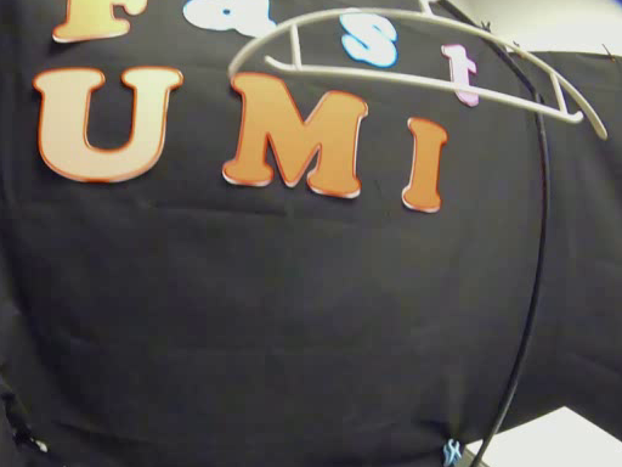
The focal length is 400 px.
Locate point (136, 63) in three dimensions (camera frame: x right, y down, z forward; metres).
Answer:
(-0.334, -0.445, 0.724)

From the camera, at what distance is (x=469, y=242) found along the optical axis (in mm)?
993

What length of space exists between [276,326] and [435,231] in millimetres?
485

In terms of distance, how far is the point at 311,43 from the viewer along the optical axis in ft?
2.881

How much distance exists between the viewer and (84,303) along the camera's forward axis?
681mm

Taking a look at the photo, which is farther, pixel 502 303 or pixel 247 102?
pixel 502 303

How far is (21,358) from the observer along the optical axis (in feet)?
2.066

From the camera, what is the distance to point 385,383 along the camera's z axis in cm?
95.8

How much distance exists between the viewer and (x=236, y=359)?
2.643 ft

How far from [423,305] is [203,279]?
560 millimetres

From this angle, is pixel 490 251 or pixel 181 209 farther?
pixel 490 251

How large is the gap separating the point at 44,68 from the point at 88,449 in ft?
3.470

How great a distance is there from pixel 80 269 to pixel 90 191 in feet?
0.604

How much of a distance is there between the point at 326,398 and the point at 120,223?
68.3cm

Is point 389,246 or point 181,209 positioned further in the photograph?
point 389,246

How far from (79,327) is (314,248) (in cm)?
54.7

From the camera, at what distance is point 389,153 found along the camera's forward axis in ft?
3.071

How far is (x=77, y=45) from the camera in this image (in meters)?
0.671

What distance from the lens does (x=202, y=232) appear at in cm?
76.9

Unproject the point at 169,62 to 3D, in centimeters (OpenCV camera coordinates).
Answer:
(-26.9, -44.6, 75.2)

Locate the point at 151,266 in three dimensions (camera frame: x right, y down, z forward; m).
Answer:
(-0.319, 0.071, 0.729)
